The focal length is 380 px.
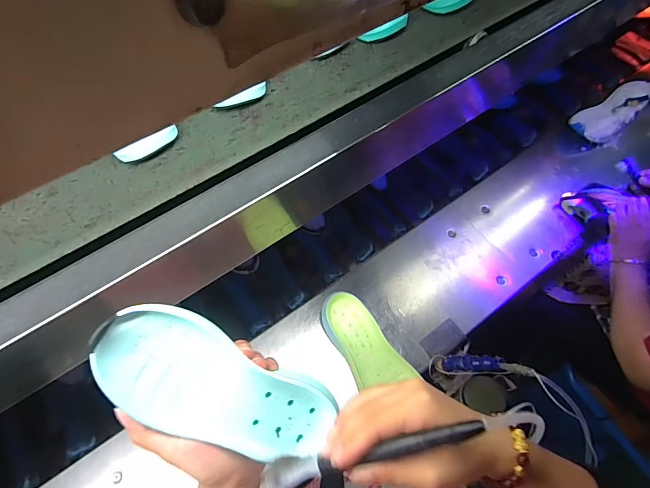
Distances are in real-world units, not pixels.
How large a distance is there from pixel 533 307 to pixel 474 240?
289 millimetres

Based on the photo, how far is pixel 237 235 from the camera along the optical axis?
2.664 ft

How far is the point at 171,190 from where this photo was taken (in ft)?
1.25

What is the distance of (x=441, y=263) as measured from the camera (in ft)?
2.62

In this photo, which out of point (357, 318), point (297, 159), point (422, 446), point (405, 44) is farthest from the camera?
point (357, 318)

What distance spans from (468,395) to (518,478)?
0.46 meters

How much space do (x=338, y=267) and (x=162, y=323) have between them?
0.61 m

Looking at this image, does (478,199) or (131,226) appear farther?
(478,199)

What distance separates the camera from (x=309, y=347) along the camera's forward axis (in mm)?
722

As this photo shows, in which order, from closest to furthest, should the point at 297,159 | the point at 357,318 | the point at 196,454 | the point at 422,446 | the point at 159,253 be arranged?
the point at 422,446 → the point at 196,454 → the point at 159,253 → the point at 297,159 → the point at 357,318

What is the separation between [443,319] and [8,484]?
2.767 ft

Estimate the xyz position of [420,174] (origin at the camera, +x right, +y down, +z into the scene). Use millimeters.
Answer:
(247, -180, 974)

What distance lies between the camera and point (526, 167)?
0.93m

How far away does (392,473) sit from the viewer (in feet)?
0.84

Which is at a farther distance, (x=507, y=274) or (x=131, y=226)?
(x=507, y=274)

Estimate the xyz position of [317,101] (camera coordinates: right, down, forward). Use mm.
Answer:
(-9, -166, 438)

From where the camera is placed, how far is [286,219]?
83.0 cm

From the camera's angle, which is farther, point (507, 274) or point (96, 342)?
point (507, 274)

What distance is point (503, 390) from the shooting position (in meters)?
0.73

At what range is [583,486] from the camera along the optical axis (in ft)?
0.95

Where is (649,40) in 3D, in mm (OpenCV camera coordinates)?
(1067, -670, 1242)

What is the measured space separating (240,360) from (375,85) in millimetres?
348

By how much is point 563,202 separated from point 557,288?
0.699 ft
